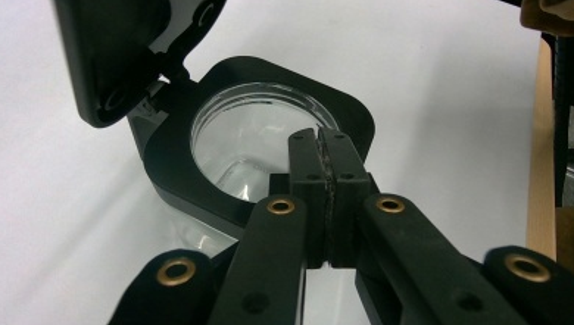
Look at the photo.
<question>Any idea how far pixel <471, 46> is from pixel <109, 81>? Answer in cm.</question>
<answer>~33.9cm</answer>
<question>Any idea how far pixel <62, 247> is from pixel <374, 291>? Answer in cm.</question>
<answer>~16.7cm</answer>
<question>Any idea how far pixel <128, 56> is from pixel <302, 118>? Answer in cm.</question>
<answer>~7.5cm</answer>
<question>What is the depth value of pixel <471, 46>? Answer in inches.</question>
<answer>~12.5in</answer>
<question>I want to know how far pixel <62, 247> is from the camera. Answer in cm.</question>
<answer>~16.8cm</answer>
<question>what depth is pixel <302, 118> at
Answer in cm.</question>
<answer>~14.8cm</answer>
